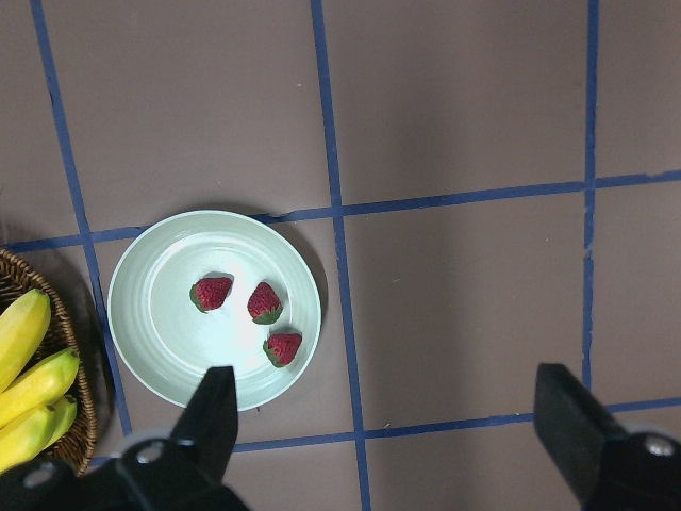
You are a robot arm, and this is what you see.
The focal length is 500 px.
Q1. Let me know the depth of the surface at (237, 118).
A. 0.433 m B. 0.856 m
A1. A

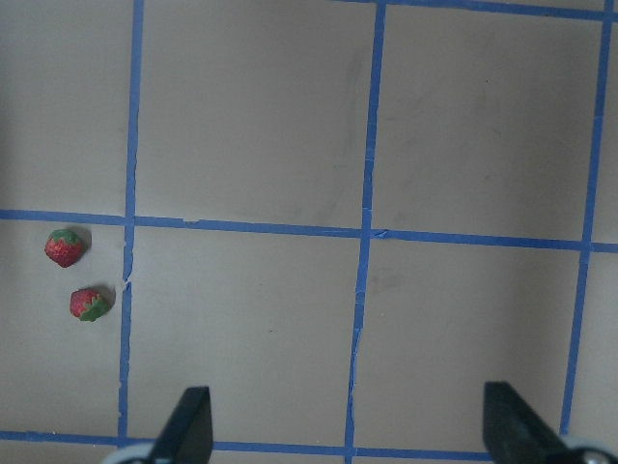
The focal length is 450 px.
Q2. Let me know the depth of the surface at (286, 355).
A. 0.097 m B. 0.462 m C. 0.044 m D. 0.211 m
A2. B

